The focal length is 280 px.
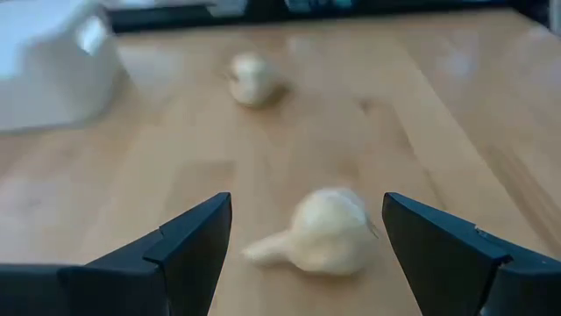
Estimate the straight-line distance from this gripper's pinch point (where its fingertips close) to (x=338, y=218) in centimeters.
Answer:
3.5

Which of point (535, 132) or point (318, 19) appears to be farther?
point (318, 19)

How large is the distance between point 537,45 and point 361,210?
35.7cm

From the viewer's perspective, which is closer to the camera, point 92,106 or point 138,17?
point 92,106

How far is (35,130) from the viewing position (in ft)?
0.897

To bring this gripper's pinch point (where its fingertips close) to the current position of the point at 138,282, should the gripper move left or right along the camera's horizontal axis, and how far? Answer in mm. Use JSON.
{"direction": "left", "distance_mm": 36}

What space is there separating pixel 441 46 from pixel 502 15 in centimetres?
14.3

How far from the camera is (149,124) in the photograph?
275mm

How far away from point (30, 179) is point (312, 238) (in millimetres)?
242

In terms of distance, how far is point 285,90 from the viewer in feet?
0.988

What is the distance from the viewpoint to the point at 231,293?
0.512 ft

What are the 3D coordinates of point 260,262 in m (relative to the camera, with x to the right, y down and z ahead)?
(-0.013, 0.059, 0.166)

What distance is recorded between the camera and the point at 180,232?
0.240 feet

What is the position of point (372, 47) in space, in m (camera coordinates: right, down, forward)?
(0.115, -0.144, 0.361)

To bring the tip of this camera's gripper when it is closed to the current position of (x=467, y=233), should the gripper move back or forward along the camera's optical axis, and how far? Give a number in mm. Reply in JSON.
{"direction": "back", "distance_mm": 40}

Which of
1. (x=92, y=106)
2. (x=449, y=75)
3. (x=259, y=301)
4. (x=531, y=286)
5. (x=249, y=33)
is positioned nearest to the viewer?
(x=531, y=286)

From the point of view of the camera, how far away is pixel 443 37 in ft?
1.211

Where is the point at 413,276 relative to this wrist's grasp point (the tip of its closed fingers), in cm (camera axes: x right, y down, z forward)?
(3.1, 1.7, -2.1)

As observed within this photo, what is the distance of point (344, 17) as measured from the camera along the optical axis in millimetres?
436

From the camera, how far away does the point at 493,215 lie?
0.178 m

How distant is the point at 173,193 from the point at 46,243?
0.279ft

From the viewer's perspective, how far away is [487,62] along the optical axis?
1.031 ft

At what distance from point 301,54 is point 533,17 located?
1.060ft

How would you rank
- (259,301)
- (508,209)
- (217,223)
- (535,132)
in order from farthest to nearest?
(535,132) → (508,209) → (259,301) → (217,223)

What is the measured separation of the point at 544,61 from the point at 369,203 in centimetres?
28.6

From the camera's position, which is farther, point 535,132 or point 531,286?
point 535,132

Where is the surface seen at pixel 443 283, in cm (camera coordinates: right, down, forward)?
(4.2, 3.2, 7.4)
